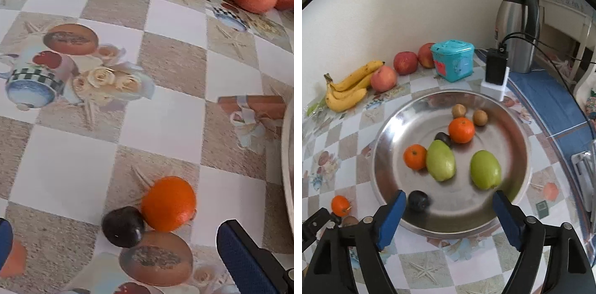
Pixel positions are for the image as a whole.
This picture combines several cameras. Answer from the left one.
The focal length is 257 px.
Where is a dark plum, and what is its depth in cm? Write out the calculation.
Location: (123, 227)
Edge pixels: (105, 237), (143, 218)
Size in the image = sqrt((143 - 105)**2 + (237 - 218)**2) = 42 px
True size ~ 2.7 cm
Distance from the camera = focal length * true size / size in the image = 257 * 2.7 / 42 = 16.5 cm
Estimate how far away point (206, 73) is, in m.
0.226
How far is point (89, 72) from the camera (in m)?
0.214
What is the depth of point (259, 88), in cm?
22.9
